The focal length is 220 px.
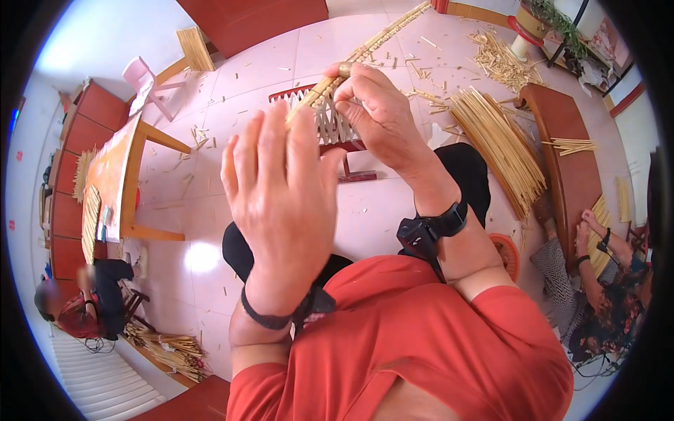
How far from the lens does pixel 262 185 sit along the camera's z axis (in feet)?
0.46

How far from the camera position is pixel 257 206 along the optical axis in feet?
0.46

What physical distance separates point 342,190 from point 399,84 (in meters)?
0.59

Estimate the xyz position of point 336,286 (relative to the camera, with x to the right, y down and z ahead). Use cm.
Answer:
(0.2, 16.3, 39.1)

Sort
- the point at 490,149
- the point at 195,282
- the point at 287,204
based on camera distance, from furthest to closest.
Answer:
the point at 195,282, the point at 490,149, the point at 287,204

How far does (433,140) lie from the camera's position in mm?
810

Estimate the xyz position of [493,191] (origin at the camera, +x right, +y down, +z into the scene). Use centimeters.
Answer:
(66.0, -4.0, 73.4)

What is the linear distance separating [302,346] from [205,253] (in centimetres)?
100.7

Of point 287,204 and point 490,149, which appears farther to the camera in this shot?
point 490,149

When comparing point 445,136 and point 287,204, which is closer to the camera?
point 287,204

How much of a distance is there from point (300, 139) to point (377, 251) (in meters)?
0.72

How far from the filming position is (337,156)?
0.18 meters

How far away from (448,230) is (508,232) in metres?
0.75

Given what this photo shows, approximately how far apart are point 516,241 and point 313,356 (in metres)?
0.93

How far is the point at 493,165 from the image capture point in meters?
0.72

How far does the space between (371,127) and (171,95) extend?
186.4cm

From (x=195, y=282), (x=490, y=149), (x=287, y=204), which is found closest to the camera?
(x=287, y=204)

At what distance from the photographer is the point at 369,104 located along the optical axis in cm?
19.4

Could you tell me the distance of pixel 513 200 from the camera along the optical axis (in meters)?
0.69

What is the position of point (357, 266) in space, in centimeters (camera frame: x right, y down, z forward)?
(4.4, 13.5, 43.3)

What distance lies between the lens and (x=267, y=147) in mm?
142

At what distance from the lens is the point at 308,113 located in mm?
152
